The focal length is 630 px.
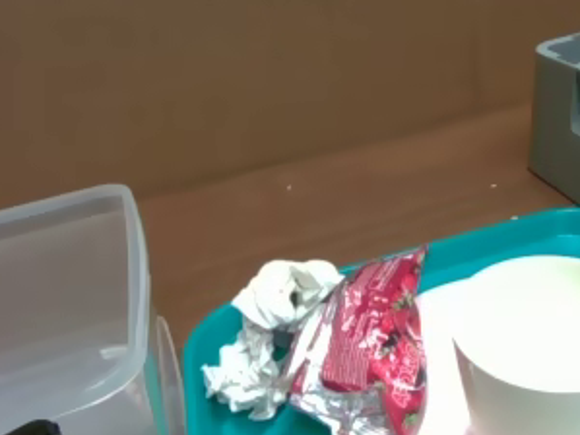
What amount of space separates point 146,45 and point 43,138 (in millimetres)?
124

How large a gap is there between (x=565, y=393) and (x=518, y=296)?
62 millimetres

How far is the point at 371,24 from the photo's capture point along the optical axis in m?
0.596

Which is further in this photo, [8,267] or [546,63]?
[546,63]

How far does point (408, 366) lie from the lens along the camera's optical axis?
0.299 m

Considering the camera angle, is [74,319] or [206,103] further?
[206,103]

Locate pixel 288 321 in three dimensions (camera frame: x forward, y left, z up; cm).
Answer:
(32.6, 0.0, -5.3)

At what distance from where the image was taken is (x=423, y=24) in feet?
1.983

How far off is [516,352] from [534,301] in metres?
0.023

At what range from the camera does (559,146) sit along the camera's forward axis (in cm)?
47.0

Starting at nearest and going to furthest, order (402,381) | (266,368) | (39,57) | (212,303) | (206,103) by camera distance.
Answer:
(402,381), (266,368), (212,303), (39,57), (206,103)

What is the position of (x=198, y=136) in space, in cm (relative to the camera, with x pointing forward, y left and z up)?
(61.1, 8.3, 7.5)

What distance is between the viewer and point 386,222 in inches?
19.40

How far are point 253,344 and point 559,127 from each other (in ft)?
0.965

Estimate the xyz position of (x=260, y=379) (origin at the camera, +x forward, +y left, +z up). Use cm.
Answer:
(32.4, 1.4, -8.2)

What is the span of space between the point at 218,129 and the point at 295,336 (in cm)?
33.5

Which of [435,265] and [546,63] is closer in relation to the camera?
[435,265]

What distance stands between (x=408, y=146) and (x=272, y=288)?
0.323 metres

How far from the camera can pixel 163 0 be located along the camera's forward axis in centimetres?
55.7

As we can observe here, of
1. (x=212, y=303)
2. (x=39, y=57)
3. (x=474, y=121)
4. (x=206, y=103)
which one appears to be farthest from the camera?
(x=474, y=121)

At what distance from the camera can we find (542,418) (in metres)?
0.202

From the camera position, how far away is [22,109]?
1.890 feet

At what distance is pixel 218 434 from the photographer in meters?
0.326
